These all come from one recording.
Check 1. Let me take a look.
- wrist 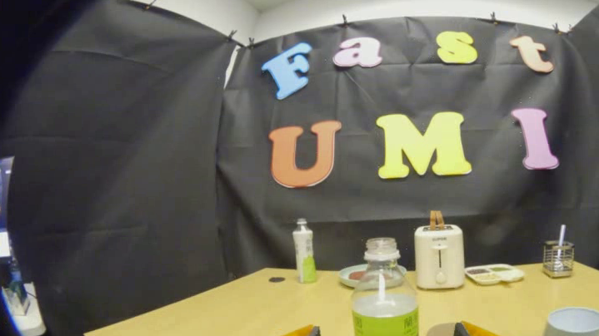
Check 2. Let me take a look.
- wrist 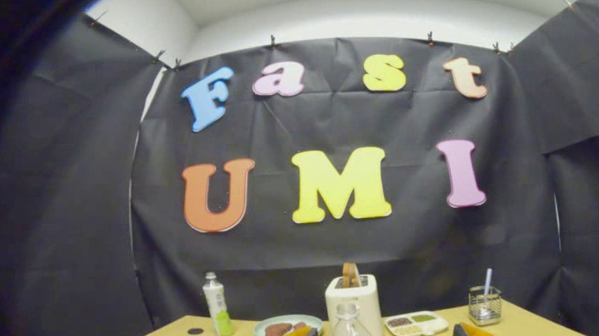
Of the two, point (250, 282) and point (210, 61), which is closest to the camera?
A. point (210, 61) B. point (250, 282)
B. point (250, 282)

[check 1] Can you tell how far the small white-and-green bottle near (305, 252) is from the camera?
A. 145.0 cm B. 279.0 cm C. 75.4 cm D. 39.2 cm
C. 75.4 cm

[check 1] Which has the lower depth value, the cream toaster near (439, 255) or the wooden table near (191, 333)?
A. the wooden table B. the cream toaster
A. the wooden table

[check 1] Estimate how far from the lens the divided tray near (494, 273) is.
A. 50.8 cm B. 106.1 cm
A. 50.8 cm

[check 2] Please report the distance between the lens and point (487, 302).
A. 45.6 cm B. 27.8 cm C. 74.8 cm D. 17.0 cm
A. 45.6 cm

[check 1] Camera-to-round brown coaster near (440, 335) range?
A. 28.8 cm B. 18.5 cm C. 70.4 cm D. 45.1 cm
A. 28.8 cm

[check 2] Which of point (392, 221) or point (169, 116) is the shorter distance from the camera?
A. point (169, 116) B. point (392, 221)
B. point (392, 221)

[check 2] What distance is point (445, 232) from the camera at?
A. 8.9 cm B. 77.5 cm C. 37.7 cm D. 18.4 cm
B. 77.5 cm

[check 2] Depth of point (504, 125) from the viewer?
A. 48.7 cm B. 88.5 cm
B. 88.5 cm

